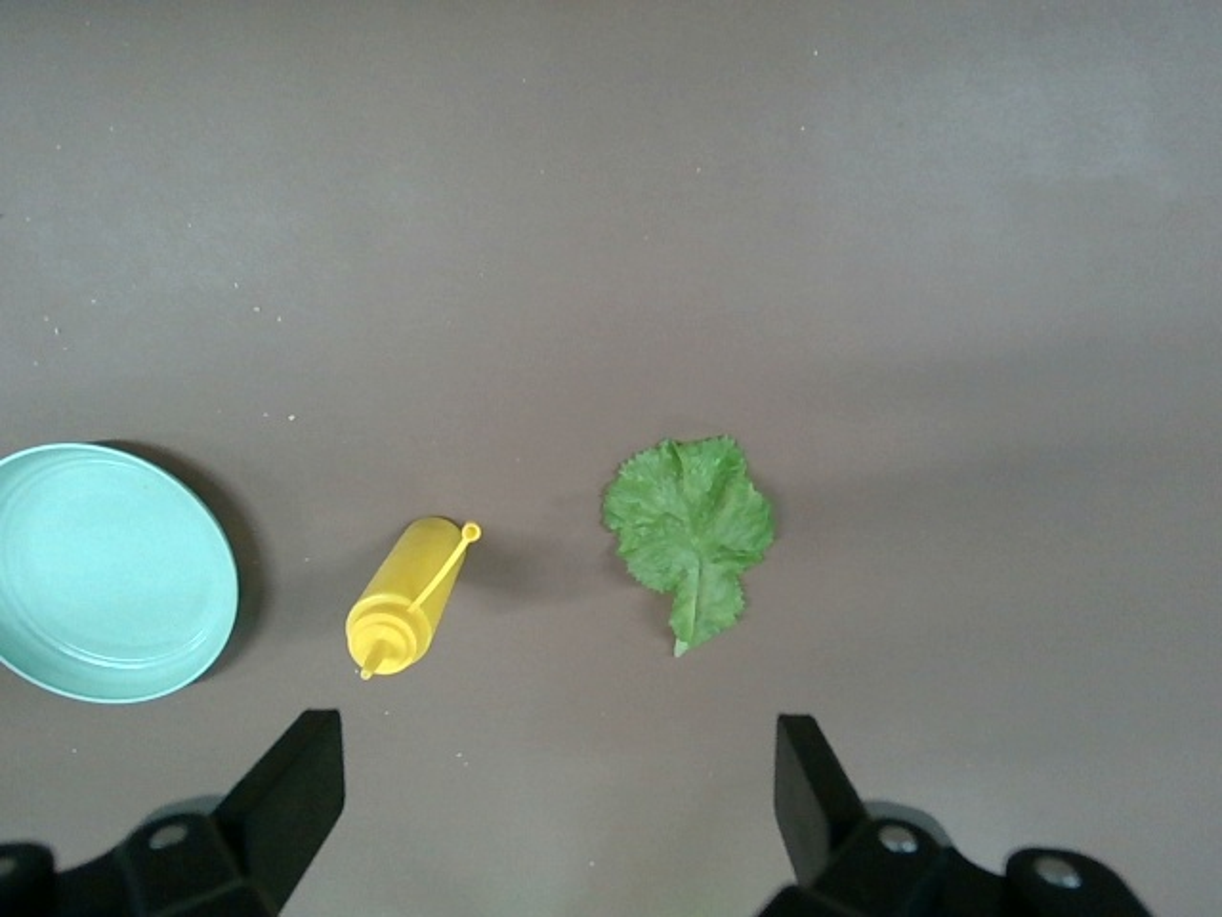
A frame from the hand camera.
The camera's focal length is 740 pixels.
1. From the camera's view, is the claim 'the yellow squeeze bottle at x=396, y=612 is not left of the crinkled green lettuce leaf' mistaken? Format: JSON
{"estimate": "yes"}
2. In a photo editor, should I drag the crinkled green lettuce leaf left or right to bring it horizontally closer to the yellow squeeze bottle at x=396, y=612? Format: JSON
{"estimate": "left"}
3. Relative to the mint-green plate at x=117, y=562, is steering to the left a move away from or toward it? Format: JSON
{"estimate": "toward"}
